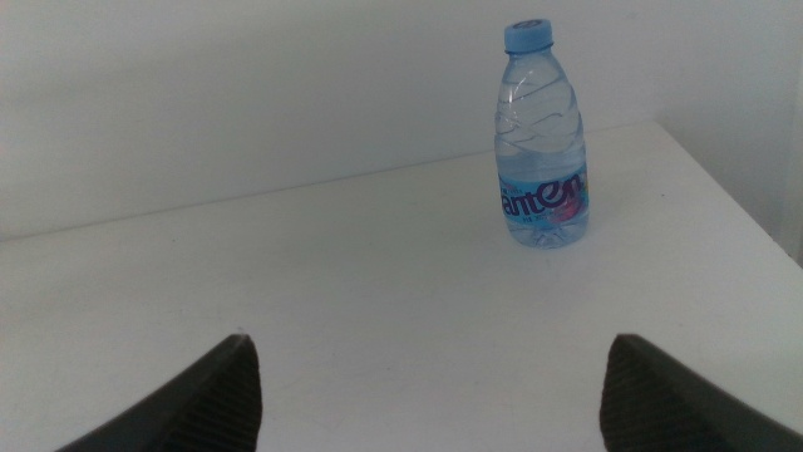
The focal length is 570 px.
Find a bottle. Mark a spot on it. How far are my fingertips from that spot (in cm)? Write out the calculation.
Where the fingertips would meet: at (433, 376), depth ~ 11.9 cm
Bottle: at (540, 145), depth ~ 39.5 cm
Ahead = object depth - fingertip depth = 39.5 - 11.9 = 27.6 cm
Right of the fingertips ~ 9.0 cm
Down from the fingertips ~ -8.7 cm
Total distance = sqrt(ahead**2 + right**2 + down**2) = sqrt(27.6**2 + 9.0**2 + (-8.7)**2) = 30.3 cm
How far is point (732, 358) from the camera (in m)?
0.311
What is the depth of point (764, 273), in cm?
36.4
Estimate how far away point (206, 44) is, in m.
0.583
